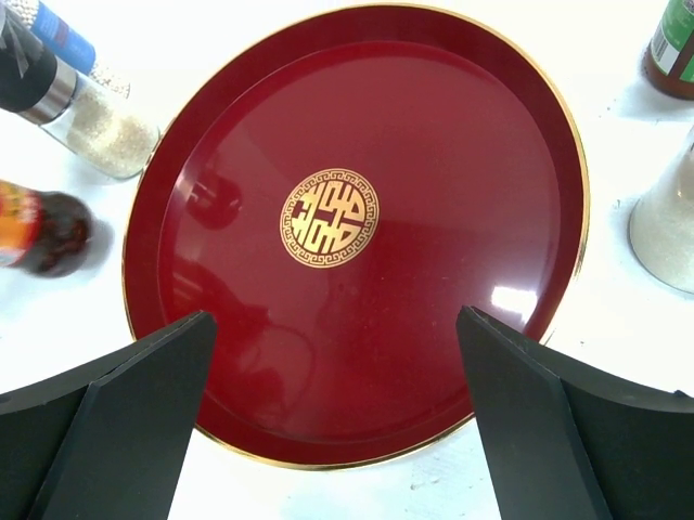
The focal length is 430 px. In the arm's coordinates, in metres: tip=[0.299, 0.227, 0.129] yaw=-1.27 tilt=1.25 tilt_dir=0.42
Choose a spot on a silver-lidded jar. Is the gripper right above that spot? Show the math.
Silver-lidded jar: at (92, 121)
Going straight down, the gripper lands at: (403, 357)
Offset right in the picture ≈ -0.209 m
Offset up in the picture ≈ 0.175 m
Picture right, in the arm's axes = (cos(yaw), sin(yaw)) = (cos(-1.27), sin(-1.27)) = (0.296, -0.955)
Picture up, in the arm's axes = (-sin(yaw), cos(yaw)) = (0.955, 0.296)
Move = offset right · picture right + offset up · picture up = -0.209 · (0.296, -0.955) + 0.175 · (0.955, 0.296) = (0.105, 0.251) m
Goal = tip + move = (0.299, 0.227) + (0.105, 0.251) = (0.404, 0.478) m
Length of the move = √(0.105² + 0.251²) = 0.272 m
Lined up (within 0.02 m)? 0.272 ≥ 0.02, so no
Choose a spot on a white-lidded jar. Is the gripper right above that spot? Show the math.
White-lidded jar: at (662, 222)
Going straight down, the gripper lands at: (403, 357)
Offset right in the picture ≈ 0.125 m
Offset up in the picture ≈ 0.045 m
Picture right, in the arm's axes = (cos(yaw), sin(yaw)) = (cos(-1.27), sin(-1.27)) = (0.296, -0.955)
Picture up, in the arm's axes = (-sin(yaw), cos(yaw)) = (0.955, 0.296)
Move = offset right · picture right + offset up · picture up = 0.125 · (0.296, -0.955) + 0.045 · (0.955, 0.296) = (0.080, -0.106) m
Goal = tip + move = (0.299, 0.227) + (0.080, -0.106) = (0.379, 0.121) m
Length of the move = √(0.080² + (-0.106)²) = 0.133 m
Lined up (within 0.02 m)? 0.133 ≥ 0.02, so no
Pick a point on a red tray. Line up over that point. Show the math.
Red tray: at (374, 176)
Going straight down, the gripper lands at: (403, 357)
Offset right in the picture ≈ -0.012 m
Offset up in the picture ≈ 0.118 m
Picture right, in the arm's axes = (cos(yaw), sin(yaw)) = (cos(-1.27), sin(-1.27)) = (0.296, -0.955)
Picture up, in the arm's axes = (-sin(yaw), cos(yaw)) = (0.955, 0.296)
Move = offset right · picture right + offset up · picture up = -0.012 · (0.296, -0.955) + 0.118 · (0.955, 0.296) = (0.109, 0.046) m
Goal = tip + move = (0.299, 0.227) + (0.109, 0.046) = (0.408, 0.273) m
Length of the move = √(0.109² + 0.046²) = 0.118 m
Lined up before moving (within 0.02 m)? 0.118 ≥ 0.02, so no
